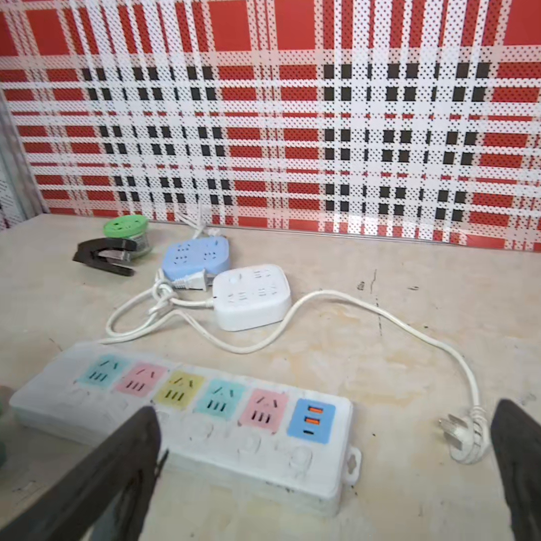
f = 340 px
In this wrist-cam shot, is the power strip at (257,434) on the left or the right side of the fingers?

left

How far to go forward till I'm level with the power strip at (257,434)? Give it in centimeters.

11.0 cm

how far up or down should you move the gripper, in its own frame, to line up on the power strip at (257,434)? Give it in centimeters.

16.5 cm down

